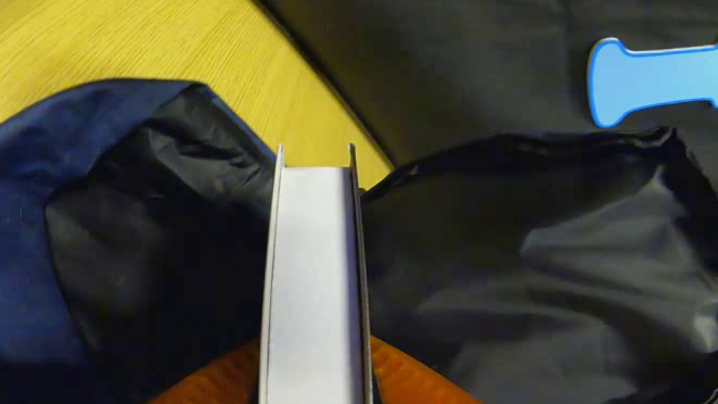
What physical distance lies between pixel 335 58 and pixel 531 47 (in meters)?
0.226

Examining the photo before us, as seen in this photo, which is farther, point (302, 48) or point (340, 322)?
point (302, 48)

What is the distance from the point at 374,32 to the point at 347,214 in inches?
10.84

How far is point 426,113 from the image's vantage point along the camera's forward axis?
0.439m

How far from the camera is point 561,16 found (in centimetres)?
25.6

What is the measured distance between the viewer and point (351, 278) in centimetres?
13.0

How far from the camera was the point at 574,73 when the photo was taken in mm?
322

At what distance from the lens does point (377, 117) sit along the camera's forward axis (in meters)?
0.466

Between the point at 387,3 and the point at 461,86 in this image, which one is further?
the point at 461,86

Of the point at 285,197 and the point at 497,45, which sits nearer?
the point at 285,197

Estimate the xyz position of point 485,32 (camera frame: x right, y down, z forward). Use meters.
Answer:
(0.135, -0.195, 0.300)

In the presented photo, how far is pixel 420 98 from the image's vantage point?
41.5 cm

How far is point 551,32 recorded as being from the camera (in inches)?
10.97

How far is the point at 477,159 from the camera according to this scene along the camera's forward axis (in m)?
0.200

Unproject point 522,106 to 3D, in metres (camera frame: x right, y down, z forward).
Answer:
(0.211, -0.134, 0.392)

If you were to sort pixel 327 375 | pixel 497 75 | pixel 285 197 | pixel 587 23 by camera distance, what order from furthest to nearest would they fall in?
pixel 497 75 → pixel 587 23 → pixel 285 197 → pixel 327 375

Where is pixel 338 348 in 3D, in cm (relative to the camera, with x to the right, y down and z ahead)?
(-0.6, 5.8, 11.1)

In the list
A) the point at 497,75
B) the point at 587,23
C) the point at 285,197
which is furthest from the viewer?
the point at 497,75

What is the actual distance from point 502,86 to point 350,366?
0.382 meters

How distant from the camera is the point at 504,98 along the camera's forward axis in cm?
38.5

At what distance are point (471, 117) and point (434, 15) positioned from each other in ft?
0.569

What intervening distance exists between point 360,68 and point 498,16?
0.177 meters

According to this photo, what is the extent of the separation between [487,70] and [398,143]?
7.77 inches
